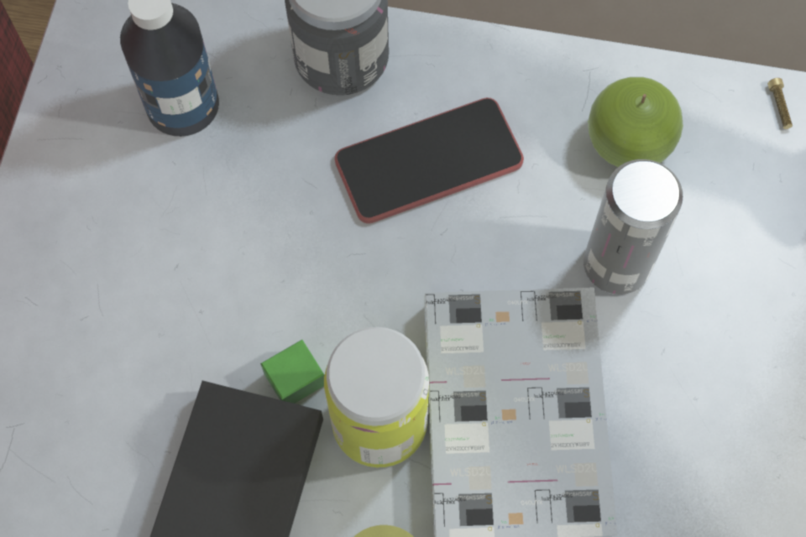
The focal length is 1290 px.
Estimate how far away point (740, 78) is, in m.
1.075
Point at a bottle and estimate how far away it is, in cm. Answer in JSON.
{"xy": [170, 66], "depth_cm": 96.1}
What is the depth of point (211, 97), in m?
1.037
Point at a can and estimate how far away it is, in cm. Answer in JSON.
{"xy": [632, 226], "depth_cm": 88.3}
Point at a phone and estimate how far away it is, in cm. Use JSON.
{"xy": [428, 159], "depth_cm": 103.9}
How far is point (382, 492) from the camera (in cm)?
94.6
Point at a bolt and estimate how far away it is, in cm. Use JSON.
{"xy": [780, 101], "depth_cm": 105.7}
